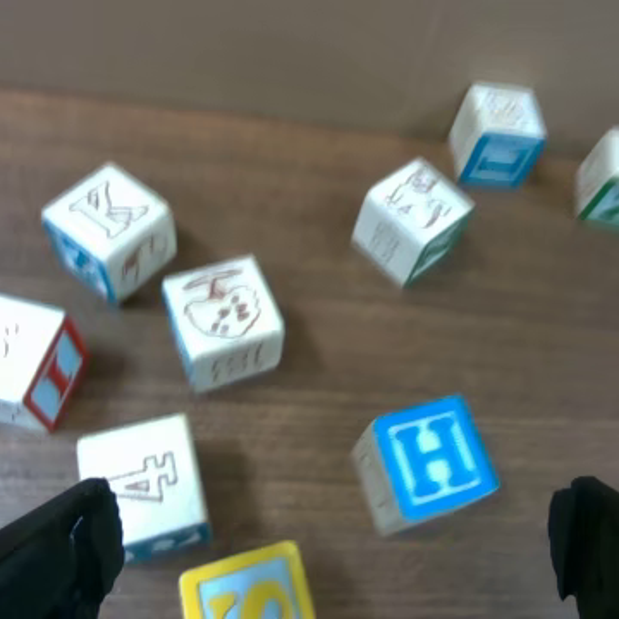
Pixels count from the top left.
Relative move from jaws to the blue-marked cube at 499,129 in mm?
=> right 66 / up 37 / forward 175
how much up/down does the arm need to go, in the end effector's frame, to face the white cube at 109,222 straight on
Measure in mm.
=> up 18
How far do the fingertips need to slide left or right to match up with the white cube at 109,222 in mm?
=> left 77
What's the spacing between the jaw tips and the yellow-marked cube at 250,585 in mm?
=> 58
